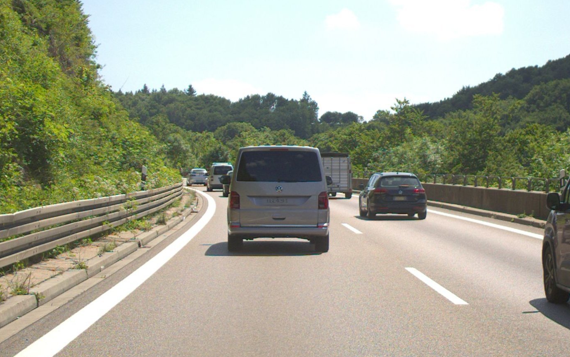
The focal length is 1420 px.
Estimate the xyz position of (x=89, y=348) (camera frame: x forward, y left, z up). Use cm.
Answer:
(1205, 166, -143)

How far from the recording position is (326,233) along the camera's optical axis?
2468 centimetres

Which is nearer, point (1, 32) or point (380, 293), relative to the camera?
point (380, 293)

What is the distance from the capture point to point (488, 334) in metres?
13.1

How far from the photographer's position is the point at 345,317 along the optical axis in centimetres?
1468

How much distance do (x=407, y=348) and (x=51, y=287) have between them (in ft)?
19.4

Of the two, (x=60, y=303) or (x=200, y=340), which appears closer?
(x=200, y=340)

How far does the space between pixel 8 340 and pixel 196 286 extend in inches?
228

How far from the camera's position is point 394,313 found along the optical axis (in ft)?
49.3

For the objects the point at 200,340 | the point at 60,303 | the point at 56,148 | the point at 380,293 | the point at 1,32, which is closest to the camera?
the point at 200,340

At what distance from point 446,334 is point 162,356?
2.99 m

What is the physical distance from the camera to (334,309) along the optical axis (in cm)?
1531

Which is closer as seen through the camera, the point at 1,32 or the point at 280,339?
the point at 280,339

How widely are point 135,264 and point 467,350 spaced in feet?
35.8

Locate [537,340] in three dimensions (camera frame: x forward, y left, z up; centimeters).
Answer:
(1281, -229, -146)

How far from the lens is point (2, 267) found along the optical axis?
53.9 feet

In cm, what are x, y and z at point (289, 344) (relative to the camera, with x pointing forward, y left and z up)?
(1230, -4, -143)

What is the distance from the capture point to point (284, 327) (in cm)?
1375

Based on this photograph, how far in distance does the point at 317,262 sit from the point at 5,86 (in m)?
9.81

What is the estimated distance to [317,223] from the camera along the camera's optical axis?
24.8 meters

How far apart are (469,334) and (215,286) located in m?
5.69

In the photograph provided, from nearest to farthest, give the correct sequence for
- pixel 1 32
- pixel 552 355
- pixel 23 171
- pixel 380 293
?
1. pixel 552 355
2. pixel 380 293
3. pixel 23 171
4. pixel 1 32

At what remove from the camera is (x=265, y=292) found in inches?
686
